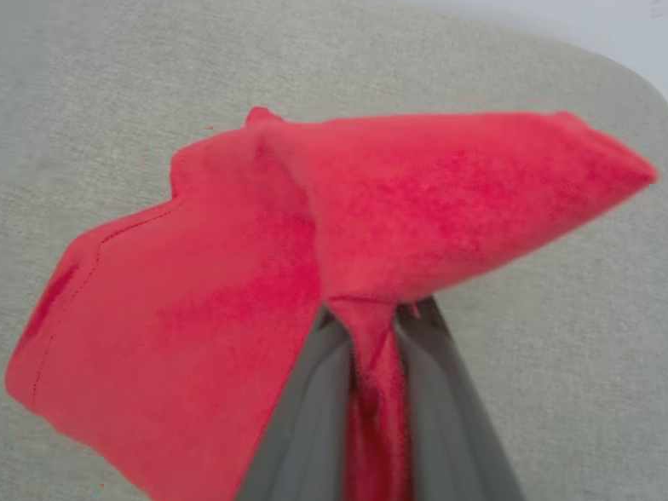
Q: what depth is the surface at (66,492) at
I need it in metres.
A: 0.198 metres
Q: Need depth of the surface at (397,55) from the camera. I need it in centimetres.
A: 31.0 centimetres
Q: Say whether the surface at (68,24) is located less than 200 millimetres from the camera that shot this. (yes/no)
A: no
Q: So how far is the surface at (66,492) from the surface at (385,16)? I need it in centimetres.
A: 37.0 centimetres
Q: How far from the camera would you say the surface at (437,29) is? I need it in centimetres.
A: 33.4 centimetres
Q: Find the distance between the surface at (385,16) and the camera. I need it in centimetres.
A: 33.5 centimetres
